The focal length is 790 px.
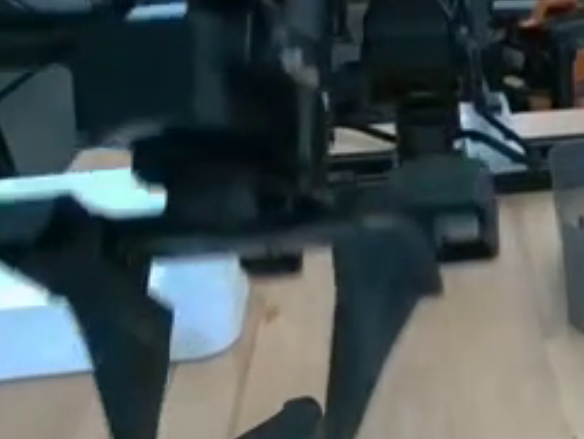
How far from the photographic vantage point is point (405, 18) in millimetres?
598

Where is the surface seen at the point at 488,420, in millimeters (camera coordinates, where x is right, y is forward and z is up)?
(109, 423, -113)

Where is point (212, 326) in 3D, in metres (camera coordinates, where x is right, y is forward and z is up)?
(-0.048, 0.519, -0.068)

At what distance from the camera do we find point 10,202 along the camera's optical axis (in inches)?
12.13

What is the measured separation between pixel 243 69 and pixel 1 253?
113mm

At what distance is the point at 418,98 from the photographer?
25.40 inches

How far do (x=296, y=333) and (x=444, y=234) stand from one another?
0.918 ft

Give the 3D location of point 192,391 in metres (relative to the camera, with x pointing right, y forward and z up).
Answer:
(-0.058, 0.500, -0.106)

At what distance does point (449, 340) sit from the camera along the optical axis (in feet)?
1.62

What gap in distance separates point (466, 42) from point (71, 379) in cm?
38.3

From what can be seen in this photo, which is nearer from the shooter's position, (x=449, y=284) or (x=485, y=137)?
(x=449, y=284)

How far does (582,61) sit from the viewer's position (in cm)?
216.2

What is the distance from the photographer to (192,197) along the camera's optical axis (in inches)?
11.38

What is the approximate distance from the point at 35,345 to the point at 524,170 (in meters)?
0.40

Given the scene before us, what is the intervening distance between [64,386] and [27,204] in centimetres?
25.7

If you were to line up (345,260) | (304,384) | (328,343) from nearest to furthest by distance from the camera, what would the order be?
(345,260)
(304,384)
(328,343)

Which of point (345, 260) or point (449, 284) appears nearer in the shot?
point (345, 260)

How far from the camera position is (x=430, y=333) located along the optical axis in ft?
1.66

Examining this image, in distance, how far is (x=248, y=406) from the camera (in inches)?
18.79

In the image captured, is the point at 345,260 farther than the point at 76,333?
No

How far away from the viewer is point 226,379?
504mm

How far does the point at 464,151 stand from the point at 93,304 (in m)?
0.47

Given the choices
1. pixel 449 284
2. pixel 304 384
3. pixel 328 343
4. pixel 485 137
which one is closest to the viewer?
pixel 304 384
